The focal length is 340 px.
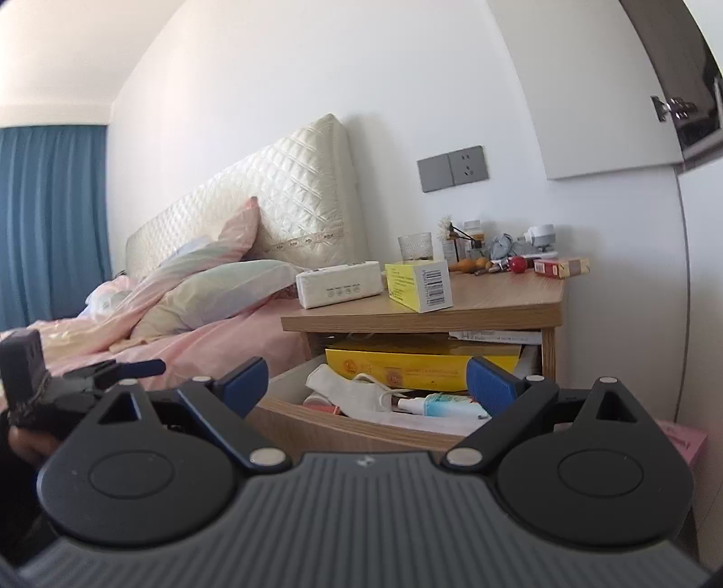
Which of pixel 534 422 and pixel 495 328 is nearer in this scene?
pixel 534 422

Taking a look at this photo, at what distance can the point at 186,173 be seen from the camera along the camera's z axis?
55.42 inches

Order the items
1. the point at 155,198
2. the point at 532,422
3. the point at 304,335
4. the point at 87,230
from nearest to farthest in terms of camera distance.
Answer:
the point at 532,422 < the point at 304,335 < the point at 155,198 < the point at 87,230

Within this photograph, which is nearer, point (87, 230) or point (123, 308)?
point (123, 308)

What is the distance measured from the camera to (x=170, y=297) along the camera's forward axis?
598 millimetres

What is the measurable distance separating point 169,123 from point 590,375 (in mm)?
2148

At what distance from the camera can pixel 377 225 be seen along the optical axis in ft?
2.989

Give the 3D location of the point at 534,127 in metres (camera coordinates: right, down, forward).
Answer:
(0.374, -0.339, 0.627)

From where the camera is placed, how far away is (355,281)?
1.805 feet

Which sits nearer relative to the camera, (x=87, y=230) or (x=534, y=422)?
(x=534, y=422)

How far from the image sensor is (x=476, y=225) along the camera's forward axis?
729 millimetres

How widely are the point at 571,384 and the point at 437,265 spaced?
604mm

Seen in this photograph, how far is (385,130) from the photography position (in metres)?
0.851

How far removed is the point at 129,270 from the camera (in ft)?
5.629

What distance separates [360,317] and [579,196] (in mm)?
569

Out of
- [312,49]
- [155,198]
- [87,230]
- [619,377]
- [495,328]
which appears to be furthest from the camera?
[87,230]

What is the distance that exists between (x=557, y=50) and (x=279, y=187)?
0.819 m

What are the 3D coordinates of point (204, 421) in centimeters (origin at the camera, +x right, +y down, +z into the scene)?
(-3.7, 3.2, 6.6)

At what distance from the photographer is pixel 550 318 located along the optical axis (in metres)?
0.288

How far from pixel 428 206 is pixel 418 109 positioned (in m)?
0.261

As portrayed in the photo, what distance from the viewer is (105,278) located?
241.9 cm

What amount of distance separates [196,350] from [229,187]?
2.457 ft

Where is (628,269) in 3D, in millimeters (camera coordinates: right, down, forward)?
(580, -23, 579)
